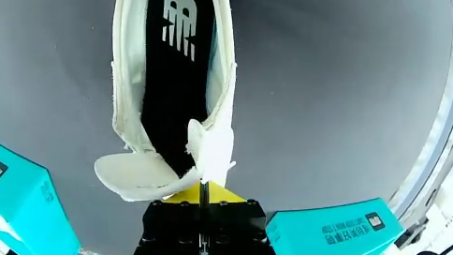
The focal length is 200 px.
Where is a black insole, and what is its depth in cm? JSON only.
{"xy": [181, 14], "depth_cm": 14.9}
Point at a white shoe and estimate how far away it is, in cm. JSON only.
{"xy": [174, 63], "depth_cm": 16.7}
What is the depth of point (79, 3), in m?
0.173
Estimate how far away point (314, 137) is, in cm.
24.6
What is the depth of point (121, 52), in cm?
12.1
